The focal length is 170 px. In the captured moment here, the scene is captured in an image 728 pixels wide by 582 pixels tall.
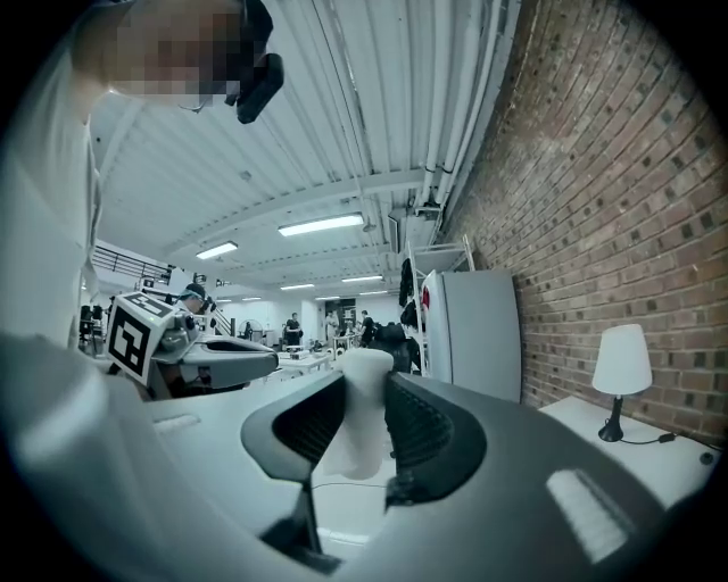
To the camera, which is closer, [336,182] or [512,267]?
[512,267]

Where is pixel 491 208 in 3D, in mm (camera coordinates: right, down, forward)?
(982, -628, 1092)

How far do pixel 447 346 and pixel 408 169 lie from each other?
1.87 metres

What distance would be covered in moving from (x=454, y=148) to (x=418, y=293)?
4.177 ft

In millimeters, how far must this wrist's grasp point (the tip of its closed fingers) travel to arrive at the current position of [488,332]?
1106

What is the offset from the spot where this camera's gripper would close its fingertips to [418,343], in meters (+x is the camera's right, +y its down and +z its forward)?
(0.486, 0.464, 1.411)

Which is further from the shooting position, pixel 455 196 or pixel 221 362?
pixel 455 196

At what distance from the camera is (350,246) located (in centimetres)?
356.0

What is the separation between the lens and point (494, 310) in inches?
35.81

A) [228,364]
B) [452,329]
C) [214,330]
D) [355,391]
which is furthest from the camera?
[214,330]

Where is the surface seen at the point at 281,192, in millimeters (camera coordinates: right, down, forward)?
(-1105, -1247, 1915)

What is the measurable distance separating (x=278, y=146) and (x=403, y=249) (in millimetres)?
2711

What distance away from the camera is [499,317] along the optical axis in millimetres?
896

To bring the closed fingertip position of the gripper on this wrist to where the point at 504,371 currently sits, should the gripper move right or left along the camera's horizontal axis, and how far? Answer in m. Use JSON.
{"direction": "right", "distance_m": 0.864}

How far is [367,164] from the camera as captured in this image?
1.62 m

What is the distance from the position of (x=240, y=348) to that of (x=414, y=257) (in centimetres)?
161.4

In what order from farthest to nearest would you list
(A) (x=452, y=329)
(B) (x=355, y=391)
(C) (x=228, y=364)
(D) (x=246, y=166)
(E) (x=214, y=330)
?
(E) (x=214, y=330) > (D) (x=246, y=166) > (A) (x=452, y=329) > (C) (x=228, y=364) > (B) (x=355, y=391)

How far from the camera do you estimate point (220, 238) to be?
8.397ft

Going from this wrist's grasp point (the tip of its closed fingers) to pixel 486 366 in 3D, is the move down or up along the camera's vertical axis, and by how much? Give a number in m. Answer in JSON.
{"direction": "down", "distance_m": 0.421}

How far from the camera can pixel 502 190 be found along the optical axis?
0.91m

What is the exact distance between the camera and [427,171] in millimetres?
1306

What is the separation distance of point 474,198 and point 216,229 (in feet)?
11.56

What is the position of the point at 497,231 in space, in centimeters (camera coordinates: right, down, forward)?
(100.3, -43.9, 108.6)

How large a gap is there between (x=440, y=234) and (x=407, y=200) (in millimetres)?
751

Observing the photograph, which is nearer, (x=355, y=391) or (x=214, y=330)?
(x=355, y=391)

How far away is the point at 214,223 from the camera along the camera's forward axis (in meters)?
2.19

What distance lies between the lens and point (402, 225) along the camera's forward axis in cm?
247.0
